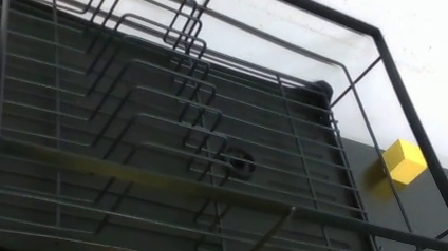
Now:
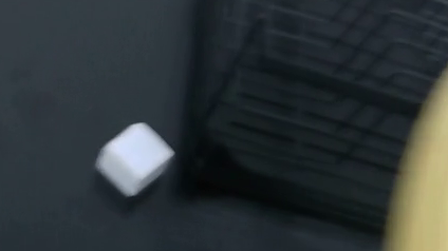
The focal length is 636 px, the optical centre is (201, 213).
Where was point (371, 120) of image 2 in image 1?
[131, 186]
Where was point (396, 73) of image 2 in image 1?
[153, 139]
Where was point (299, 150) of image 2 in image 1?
[60, 222]
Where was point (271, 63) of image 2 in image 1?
[4, 147]
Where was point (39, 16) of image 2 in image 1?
out of view
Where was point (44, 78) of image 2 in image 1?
out of view
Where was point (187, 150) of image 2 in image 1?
out of view
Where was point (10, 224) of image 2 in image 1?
out of view
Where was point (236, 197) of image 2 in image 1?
out of view
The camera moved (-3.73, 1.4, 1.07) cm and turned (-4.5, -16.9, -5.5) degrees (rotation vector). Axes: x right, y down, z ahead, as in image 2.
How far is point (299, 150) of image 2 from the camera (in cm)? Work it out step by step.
Same point in image 1: (60, 222)
Lens distortion: small
Corrected for the turn = (60, 222) rotated by (4.5, 16.9, 5.5) degrees = (252, 168)
Parallax in x = 252 − 299 = -47 px
Pixels from centre = 252 − 201 = 51 px
Depth = (focal length × move right − pixels from centre × move ahead) ÷ parallax = (636 × (-3.73) − 51 × 1.07) ÷ (-47) = (-2372.28 − 54.57) ÷ (-47) = -2426.85 ÷ (-47) = 51.6 cm
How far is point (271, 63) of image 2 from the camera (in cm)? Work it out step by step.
Same point in image 1: (4, 147)
Lens distortion: small
Corrected for the turn = (4, 147) rotated by (4.5, 16.9, 5.5) degrees = (206, 91)
Parallax in x = 206 − 271 = -65 px
Pixels from centre = 206 − 201 = 5 px
Depth = (focal length × move right − pixels from centre × move ahead) ÷ parallax = (636 × (-3.73) − 5 × 1.07) ÷ (-65) = (-2372.28 − 5.35) ÷ (-65) = -2377.63 ÷ (-65) = 36.6 cm
